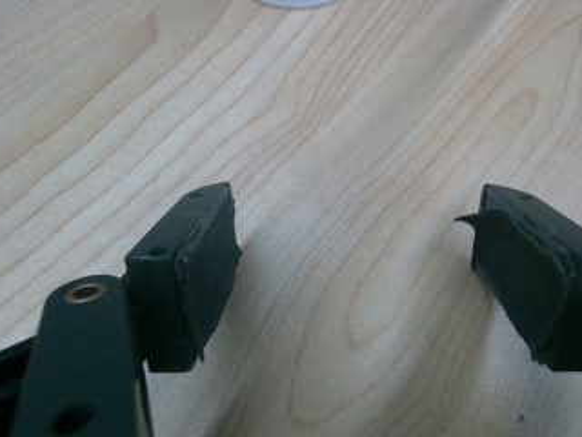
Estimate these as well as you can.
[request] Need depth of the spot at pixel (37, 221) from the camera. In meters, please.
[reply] 0.117 m
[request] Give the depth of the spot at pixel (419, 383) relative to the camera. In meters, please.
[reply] 0.090 m
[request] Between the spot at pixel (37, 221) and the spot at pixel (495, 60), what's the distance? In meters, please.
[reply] 0.155 m
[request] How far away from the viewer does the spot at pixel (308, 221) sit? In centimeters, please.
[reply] 11.1 cm
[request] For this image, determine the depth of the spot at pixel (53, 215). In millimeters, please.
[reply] 118 mm
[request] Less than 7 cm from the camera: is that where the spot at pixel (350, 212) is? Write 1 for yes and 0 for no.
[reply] 0
